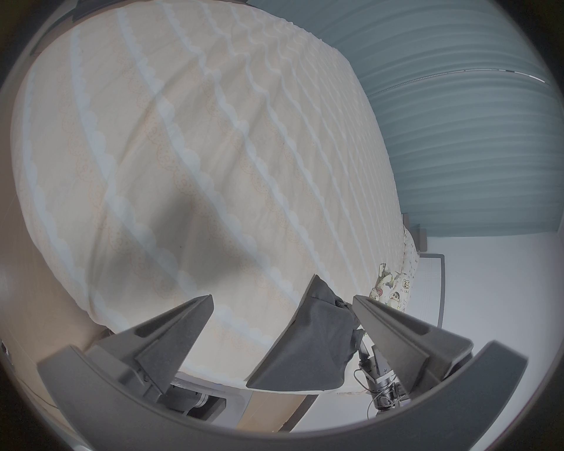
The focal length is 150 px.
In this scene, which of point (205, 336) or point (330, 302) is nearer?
point (205, 336)

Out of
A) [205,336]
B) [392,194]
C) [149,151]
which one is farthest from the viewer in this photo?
[392,194]

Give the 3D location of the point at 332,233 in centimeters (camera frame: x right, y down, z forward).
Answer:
(9.9, 1.6, 28.4)

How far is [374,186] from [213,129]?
585mm

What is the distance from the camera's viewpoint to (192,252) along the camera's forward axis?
0.12 m

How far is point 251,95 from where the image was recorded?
0.16 m

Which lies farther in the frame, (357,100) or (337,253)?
(357,100)

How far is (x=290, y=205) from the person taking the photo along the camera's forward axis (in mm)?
209

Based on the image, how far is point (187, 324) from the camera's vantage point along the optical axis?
0.06 metres

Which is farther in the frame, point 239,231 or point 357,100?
point 357,100

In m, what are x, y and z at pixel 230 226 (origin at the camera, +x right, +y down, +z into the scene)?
(-0.051, 0.001, 0.149)

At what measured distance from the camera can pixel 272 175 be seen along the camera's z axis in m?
0.19

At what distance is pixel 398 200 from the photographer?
108.8cm

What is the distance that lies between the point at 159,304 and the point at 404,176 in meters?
1.80

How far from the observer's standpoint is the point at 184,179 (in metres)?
0.12

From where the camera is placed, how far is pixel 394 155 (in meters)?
1.13

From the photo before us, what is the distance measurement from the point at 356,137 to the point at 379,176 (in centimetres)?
28.9

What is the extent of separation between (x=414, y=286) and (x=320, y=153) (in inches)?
64.82

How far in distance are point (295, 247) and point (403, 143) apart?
4.997 feet

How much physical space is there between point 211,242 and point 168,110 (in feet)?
0.44

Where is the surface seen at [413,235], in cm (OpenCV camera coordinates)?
(160.4, 11.4, 148.4)

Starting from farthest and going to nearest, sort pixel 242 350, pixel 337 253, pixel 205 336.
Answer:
pixel 337 253, pixel 242 350, pixel 205 336

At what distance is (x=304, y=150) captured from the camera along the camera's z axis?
0.767 feet
